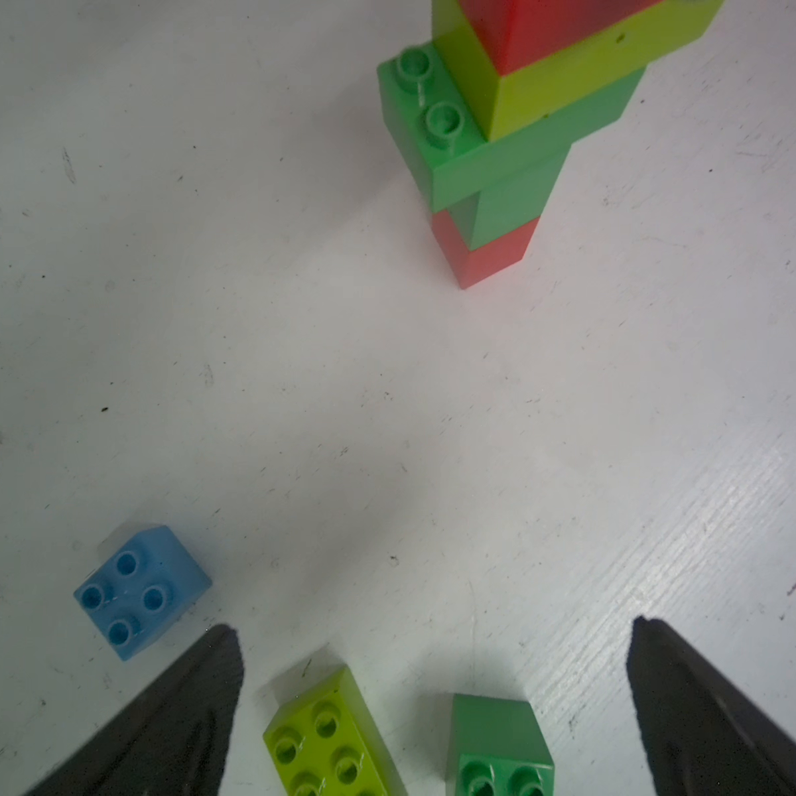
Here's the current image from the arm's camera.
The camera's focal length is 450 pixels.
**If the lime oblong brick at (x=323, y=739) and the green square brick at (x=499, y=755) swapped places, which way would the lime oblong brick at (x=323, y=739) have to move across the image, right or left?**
right

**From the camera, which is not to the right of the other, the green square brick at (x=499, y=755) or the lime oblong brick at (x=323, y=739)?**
the lime oblong brick

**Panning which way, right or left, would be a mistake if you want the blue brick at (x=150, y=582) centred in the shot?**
right

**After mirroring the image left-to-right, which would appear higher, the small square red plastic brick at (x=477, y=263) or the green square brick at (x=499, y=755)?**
the small square red plastic brick

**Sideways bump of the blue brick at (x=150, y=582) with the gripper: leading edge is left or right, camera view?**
left

